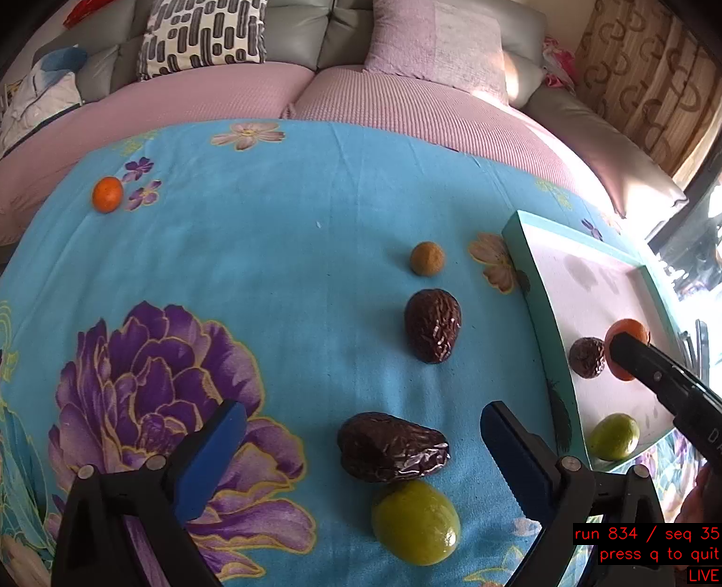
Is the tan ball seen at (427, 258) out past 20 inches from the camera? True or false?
False.

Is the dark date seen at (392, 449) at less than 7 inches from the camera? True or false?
True.

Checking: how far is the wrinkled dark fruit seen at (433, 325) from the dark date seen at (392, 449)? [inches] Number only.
2.9

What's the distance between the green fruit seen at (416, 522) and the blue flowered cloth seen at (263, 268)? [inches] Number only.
6.8

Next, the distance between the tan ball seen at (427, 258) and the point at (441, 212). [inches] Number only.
3.5

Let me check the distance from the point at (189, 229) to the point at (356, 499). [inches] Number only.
8.6

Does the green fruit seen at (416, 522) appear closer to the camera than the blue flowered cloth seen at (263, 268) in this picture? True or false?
True.

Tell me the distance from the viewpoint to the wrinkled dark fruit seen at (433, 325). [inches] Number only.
6.2

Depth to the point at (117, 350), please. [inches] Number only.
5.2

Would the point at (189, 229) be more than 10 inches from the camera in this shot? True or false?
False.

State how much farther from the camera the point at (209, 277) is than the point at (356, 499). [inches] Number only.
2.3

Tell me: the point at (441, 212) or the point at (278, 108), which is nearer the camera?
point at (441, 212)

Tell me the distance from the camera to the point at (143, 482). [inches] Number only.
1.9

